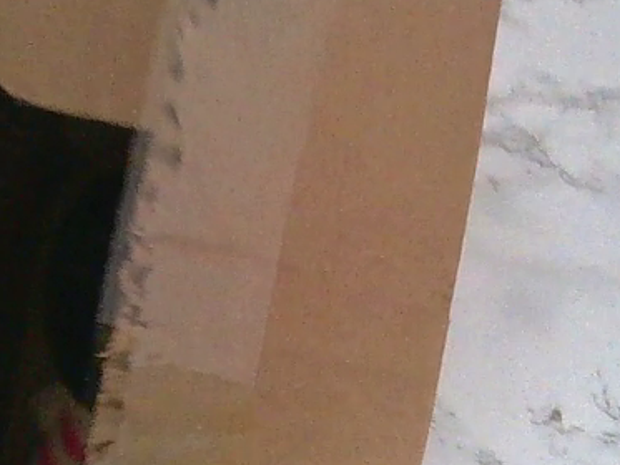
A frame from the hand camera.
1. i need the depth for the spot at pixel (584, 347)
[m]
0.292 metres
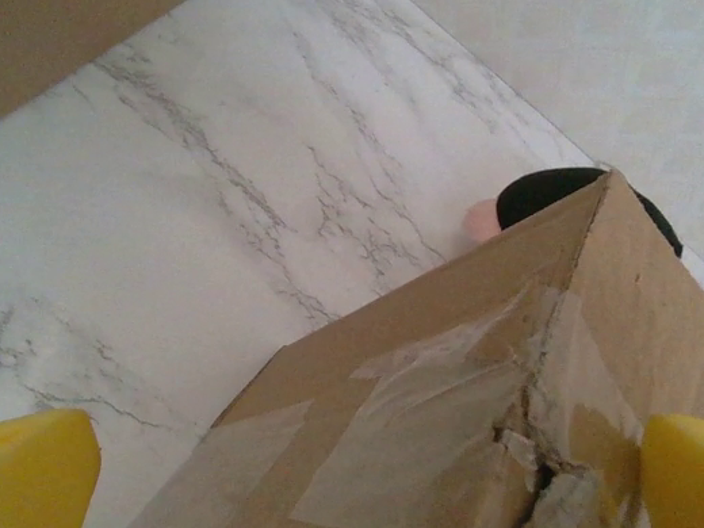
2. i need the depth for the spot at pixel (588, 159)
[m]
0.477 metres
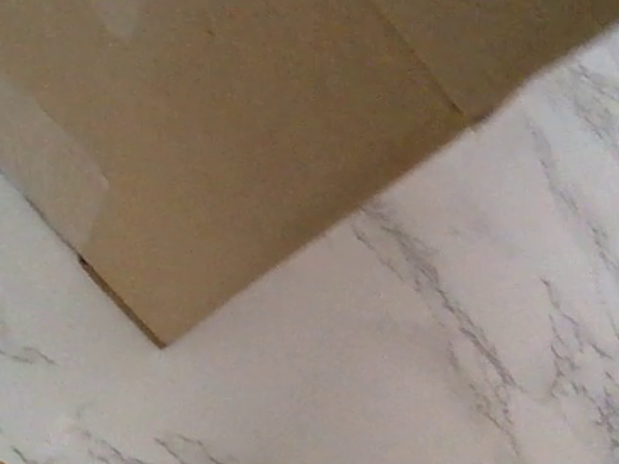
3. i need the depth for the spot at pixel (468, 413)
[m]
0.261 metres
